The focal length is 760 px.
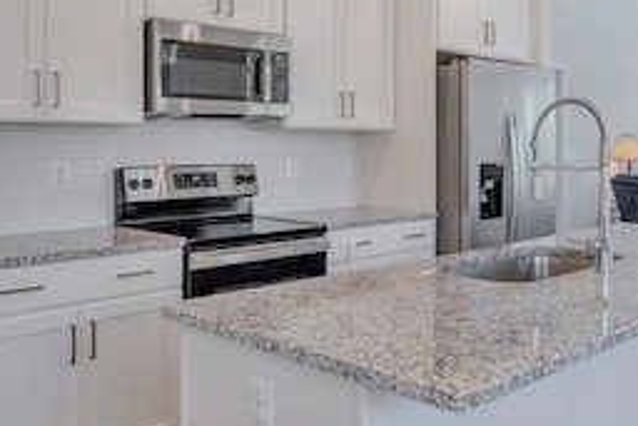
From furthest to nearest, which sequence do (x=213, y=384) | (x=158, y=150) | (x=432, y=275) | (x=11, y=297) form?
(x=158, y=150) → (x=11, y=297) → (x=432, y=275) → (x=213, y=384)

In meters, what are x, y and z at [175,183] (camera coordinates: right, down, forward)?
(-0.67, -0.15, 3.67)

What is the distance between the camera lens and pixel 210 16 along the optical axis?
3.46m

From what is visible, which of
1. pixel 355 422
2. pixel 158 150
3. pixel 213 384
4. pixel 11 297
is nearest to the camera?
pixel 355 422

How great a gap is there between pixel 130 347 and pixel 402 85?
220 cm

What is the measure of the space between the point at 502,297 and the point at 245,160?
7.70 ft

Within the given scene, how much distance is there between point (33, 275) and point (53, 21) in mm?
1009

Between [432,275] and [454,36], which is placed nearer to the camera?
[432,275]

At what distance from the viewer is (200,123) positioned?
3823 millimetres

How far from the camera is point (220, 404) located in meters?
1.69

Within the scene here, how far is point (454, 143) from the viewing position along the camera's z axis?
4154mm

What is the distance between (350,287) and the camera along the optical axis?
204 centimetres

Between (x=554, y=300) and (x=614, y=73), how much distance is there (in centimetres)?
650

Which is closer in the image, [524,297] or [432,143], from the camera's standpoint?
[524,297]

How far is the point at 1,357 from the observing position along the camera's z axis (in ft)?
8.74

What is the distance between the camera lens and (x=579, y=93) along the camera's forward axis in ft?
23.2

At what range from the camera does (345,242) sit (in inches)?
145

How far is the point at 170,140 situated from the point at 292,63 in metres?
0.72

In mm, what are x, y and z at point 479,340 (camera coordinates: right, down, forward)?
(321, 248, 1507)

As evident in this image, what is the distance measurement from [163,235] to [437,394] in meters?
2.12

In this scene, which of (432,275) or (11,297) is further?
(11,297)

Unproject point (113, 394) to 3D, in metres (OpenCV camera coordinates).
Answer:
(-0.75, 0.66, 2.94)

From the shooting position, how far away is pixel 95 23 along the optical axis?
3.13m
